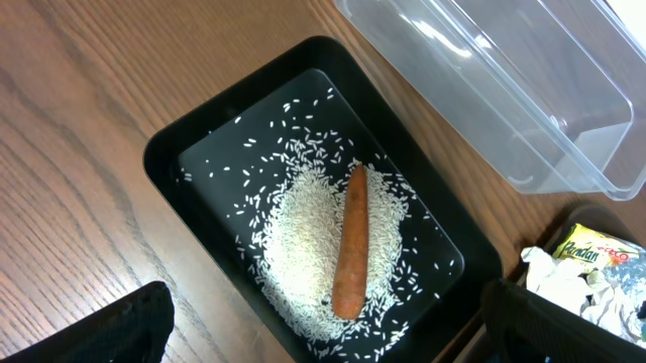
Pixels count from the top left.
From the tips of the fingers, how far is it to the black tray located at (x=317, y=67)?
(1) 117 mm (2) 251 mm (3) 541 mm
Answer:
2
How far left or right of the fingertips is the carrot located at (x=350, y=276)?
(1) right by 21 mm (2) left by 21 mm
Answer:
1
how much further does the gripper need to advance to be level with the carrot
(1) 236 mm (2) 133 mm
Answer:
2
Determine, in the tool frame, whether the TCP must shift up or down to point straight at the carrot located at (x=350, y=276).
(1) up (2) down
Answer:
2
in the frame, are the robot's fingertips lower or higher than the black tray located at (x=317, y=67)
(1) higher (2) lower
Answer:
2
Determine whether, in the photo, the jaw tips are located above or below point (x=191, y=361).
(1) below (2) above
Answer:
2
